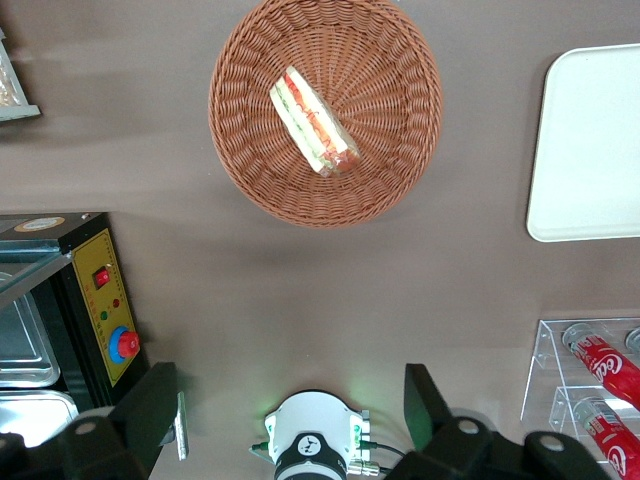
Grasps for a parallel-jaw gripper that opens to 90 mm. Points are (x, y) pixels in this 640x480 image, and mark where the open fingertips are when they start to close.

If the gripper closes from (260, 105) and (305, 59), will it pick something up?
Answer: No

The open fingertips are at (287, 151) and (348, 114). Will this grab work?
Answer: Yes

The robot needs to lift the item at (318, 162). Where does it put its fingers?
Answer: [[288, 145], [333, 104]]

